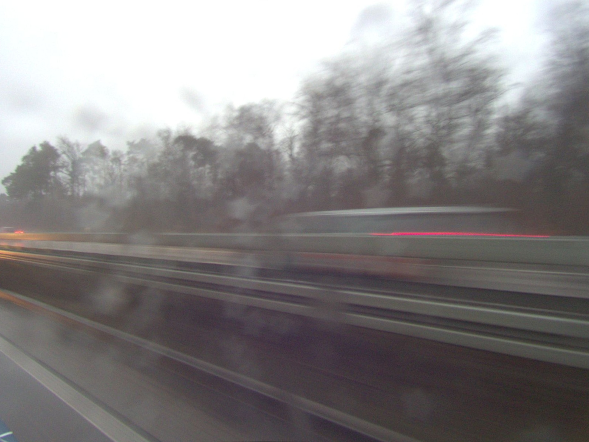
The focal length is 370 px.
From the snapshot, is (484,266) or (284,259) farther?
(284,259)

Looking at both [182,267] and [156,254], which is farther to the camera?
[182,267]

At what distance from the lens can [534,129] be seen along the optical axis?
2587 centimetres

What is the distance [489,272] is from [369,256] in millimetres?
976

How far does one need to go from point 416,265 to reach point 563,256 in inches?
40.2

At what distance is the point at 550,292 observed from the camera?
325 cm

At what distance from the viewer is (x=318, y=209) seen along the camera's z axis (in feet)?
12.8

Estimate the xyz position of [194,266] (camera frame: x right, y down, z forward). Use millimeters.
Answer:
(-3518, 1577, 12717)

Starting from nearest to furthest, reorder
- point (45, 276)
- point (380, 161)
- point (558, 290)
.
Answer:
1. point (558, 290)
2. point (45, 276)
3. point (380, 161)

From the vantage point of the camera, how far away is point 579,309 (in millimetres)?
3128

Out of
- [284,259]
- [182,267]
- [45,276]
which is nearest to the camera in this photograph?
[284,259]

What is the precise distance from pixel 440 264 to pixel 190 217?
49.9m

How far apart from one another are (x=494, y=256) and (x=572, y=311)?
2.53ft

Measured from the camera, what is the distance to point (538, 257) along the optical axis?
279 centimetres

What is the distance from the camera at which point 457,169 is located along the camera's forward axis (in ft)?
89.4

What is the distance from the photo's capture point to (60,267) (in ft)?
25.1

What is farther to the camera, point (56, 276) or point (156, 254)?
point (56, 276)

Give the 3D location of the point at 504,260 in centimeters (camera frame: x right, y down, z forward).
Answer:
(156, 29, 288)

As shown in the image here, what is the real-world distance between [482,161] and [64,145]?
76.2 meters

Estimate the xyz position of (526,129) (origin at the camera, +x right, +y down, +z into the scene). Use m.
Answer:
(15.50, -5.99, 25.90)

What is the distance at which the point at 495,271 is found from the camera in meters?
2.96

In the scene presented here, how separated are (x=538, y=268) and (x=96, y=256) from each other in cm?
844

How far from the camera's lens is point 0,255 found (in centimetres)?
1055
